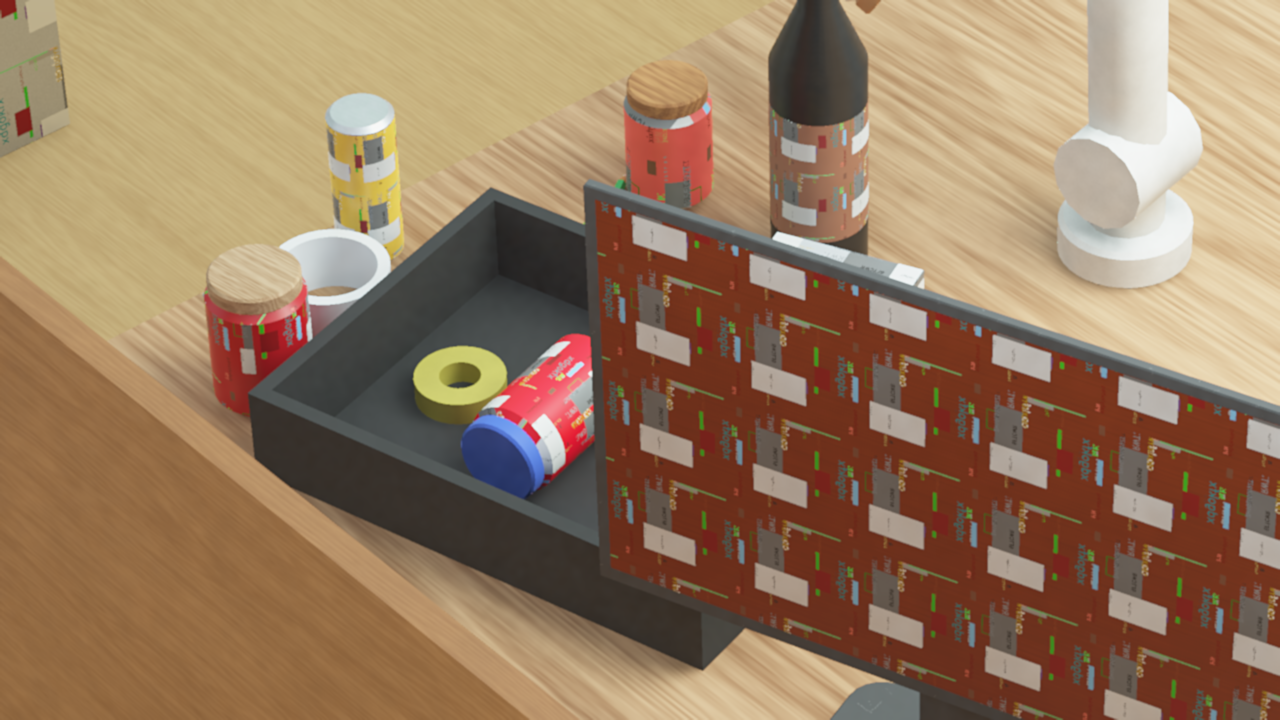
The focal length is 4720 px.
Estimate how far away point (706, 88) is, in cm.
367.8
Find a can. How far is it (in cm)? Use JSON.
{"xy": [365, 169], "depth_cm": 361.7}
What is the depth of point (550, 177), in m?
3.766
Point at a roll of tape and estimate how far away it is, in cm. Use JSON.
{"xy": [454, 371], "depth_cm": 355.4}
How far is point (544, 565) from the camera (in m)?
3.346
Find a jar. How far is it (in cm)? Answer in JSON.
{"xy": [535, 422], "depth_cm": 341.4}
